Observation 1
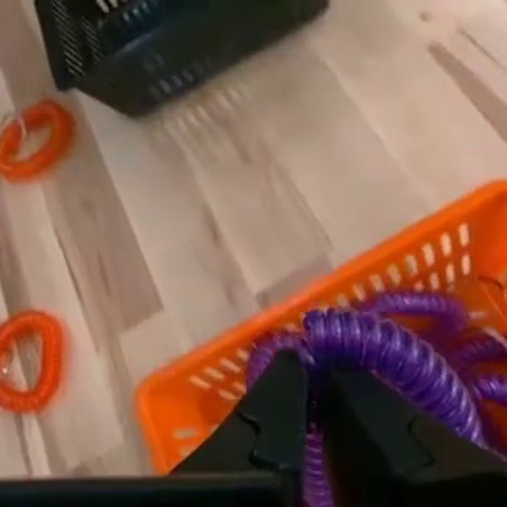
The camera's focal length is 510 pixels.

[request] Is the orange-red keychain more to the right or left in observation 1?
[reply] left
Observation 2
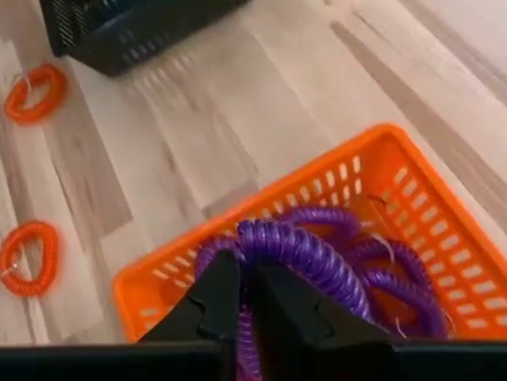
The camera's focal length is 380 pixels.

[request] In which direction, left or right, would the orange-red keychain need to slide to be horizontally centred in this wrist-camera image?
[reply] right
